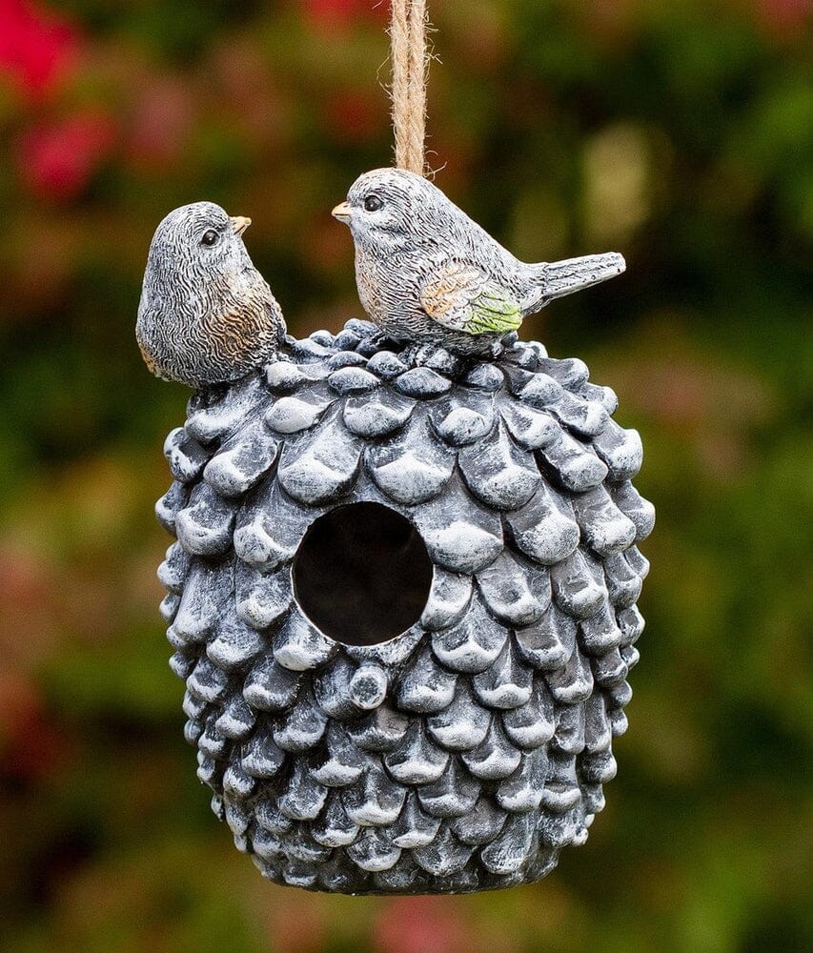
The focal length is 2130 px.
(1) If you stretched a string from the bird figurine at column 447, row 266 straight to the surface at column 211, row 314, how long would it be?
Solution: 7.6 centimetres
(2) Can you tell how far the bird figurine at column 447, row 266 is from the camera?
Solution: 65.6 centimetres
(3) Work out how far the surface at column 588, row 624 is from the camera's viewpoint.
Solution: 67.0 centimetres
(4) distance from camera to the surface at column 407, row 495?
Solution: 63.7 centimetres
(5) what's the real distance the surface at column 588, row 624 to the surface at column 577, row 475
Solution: 4.9 centimetres
